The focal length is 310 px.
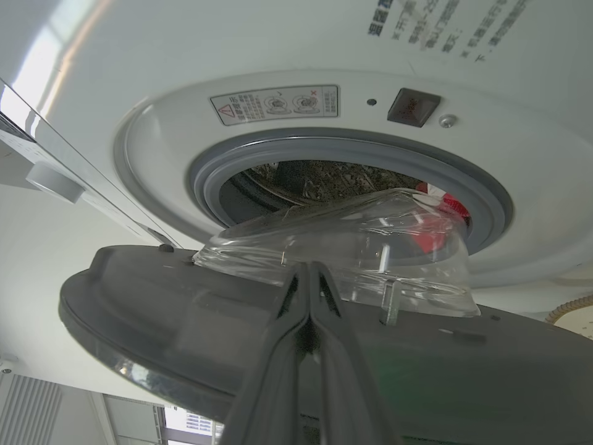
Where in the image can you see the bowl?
(336,248)

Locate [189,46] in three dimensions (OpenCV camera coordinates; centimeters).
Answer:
(-4.6, -7.6, 12.9)

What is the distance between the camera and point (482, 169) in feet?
0.66

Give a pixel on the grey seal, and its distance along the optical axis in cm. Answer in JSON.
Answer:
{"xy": [485, 204], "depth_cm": 22.7}

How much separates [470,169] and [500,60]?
0.11m

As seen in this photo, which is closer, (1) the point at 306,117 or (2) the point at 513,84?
(2) the point at 513,84

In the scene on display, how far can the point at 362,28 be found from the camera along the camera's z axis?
10.6 cm

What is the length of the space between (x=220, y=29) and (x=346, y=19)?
5.0 cm

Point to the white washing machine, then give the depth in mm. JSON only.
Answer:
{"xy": [523, 185], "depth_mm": 208}

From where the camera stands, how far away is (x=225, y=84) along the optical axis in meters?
0.17

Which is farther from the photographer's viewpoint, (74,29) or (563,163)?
(563,163)

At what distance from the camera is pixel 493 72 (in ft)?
0.36

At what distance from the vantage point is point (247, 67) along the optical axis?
134 millimetres

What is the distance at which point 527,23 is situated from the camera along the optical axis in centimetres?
9.2

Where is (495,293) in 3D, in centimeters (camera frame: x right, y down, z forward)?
(28.5, 10.2, 42.9)

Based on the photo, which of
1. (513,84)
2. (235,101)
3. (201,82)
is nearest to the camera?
(513,84)

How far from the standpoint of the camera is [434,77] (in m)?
0.12

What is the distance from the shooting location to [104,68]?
0.15 metres

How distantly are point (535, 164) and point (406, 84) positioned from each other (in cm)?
10.7

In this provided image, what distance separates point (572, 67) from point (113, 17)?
0.18m
